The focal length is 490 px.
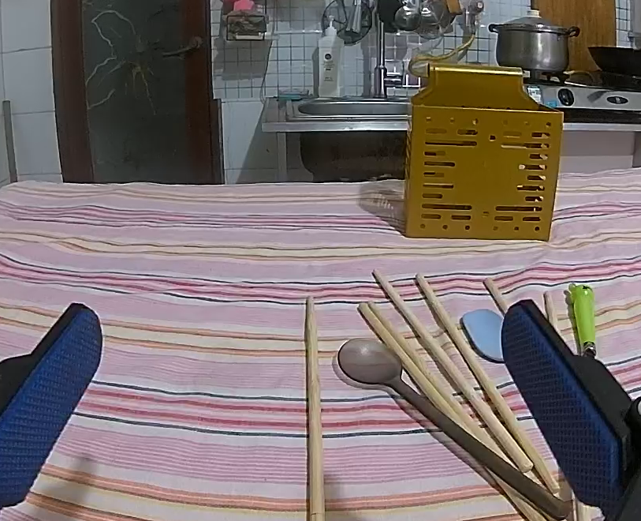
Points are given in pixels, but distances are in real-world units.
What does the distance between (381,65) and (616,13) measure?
45.36 inches

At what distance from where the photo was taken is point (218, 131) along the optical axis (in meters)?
1.701

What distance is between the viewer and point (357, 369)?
276 millimetres

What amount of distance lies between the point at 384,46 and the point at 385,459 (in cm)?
151.8

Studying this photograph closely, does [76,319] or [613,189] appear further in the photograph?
[613,189]

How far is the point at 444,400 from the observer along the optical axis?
0.831 feet

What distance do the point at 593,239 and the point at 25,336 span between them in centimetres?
50.2

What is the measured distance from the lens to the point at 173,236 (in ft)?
1.507

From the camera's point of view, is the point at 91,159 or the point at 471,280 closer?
the point at 471,280

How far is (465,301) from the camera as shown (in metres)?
0.353

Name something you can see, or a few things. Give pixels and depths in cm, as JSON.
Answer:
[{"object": "yellow slotted holder", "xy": [484, 173], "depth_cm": 44.5}, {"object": "brown spoon", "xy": [369, 363], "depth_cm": 27.8}]

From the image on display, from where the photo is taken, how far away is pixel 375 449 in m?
0.226

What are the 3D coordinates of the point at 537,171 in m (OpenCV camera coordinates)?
(0.213, -0.079, 0.438)

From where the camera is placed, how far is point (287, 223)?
50.0cm

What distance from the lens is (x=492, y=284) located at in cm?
37.2

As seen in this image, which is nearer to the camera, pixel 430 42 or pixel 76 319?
pixel 76 319

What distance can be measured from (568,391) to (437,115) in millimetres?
388

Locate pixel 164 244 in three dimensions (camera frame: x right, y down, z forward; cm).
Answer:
(-14.6, -1.2, 44.2)
